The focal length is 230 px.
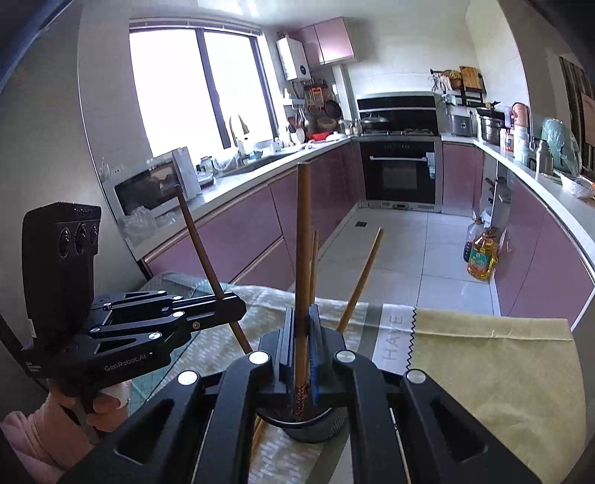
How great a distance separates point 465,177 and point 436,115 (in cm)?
74.6

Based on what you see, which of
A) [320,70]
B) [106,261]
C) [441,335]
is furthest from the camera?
[320,70]

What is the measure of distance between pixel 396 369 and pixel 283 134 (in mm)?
2339

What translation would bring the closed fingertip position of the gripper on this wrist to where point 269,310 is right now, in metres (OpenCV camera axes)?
(-0.049, 0.050, 0.241)

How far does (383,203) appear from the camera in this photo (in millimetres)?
2266

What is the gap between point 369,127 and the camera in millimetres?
1997

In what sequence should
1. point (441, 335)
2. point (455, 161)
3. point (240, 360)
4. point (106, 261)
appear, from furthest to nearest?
point (455, 161) > point (106, 261) > point (441, 335) > point (240, 360)

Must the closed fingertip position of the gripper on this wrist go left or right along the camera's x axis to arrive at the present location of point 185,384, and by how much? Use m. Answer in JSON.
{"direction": "left", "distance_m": 0.038}

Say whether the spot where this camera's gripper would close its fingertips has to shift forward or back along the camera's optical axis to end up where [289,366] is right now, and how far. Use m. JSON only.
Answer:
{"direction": "back", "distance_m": 0.053}

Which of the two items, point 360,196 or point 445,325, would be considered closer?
point 445,325

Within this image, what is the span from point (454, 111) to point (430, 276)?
1872 mm

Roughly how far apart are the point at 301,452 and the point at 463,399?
19.6cm

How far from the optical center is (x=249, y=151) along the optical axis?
1.599m

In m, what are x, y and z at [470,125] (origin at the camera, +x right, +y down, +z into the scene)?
(1.639, -1.255, 1.427)

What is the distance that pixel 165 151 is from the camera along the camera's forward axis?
1.188 metres

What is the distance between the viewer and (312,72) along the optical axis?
2088mm

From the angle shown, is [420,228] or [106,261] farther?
[420,228]

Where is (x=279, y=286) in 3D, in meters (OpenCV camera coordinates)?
(-0.107, 0.166, 1.305)

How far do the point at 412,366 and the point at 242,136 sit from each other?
1.580m

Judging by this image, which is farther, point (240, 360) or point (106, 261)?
point (106, 261)

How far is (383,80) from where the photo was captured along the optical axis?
185.7 centimetres

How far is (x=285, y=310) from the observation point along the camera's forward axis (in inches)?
14.22

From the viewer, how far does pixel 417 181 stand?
1.931 meters

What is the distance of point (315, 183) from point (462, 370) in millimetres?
1522

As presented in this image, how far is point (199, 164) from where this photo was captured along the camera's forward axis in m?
1.356

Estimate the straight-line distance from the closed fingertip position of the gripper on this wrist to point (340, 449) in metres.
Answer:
0.180

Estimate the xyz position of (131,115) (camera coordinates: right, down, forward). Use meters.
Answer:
(-0.935, -0.792, 0.829)
